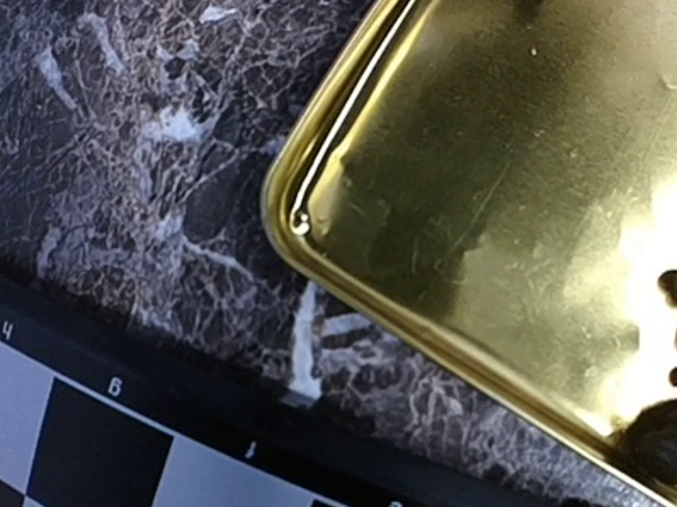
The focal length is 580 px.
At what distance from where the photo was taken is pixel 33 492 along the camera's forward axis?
4.57 inches

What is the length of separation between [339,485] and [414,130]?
0.077 meters

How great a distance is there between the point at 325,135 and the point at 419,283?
3.8 centimetres

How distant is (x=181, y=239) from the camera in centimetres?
13.4

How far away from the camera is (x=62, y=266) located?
0.449 feet

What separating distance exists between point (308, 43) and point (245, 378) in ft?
0.263

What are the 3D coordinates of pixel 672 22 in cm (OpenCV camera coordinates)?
(8.3, -6.0, 12.3)

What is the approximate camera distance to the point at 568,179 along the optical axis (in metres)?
0.123

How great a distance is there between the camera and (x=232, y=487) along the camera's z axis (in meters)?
0.111

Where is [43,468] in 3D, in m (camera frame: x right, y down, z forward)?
(-0.068, 0.048, 0.116)

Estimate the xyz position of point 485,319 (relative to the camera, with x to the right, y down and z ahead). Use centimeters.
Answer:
(3.2, 1.4, 12.3)

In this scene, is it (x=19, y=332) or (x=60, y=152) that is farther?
(x=60, y=152)

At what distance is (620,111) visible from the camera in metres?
0.123

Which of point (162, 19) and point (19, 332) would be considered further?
point (162, 19)

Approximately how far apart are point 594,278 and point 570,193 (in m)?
0.020

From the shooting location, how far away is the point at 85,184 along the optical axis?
138 millimetres

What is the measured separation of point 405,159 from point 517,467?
0.073m

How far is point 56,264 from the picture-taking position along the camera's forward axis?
5.39 inches

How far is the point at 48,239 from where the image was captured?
0.138 meters

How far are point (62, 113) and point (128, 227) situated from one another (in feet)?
0.126
